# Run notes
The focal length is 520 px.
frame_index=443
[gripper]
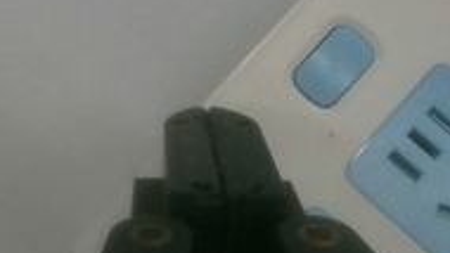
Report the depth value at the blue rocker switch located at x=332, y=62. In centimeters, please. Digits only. 11.7
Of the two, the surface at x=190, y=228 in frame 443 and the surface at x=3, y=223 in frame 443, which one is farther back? surface at x=3, y=223 in frame 443
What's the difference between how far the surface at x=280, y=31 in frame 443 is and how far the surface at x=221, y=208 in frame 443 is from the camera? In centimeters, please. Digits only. 4.0
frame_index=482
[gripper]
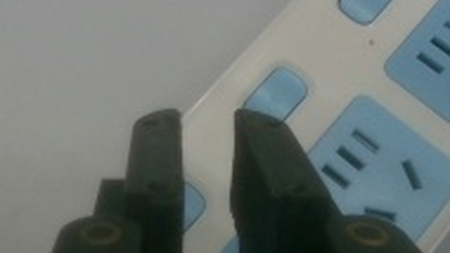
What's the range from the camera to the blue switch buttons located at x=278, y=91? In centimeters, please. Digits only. 14.5
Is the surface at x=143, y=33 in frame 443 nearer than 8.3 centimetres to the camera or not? No
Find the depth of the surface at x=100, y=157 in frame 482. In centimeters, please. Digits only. 16.7
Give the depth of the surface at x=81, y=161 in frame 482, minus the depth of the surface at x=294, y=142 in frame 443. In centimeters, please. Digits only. 5.1
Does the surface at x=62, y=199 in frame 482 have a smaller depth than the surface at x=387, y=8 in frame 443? No
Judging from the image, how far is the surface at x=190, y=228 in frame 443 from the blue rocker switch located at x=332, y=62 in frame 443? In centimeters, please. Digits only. 5.7
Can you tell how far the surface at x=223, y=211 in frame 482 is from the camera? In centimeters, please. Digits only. 13.5
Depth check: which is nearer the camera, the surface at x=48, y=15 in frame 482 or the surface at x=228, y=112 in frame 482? surface at x=228, y=112 in frame 482
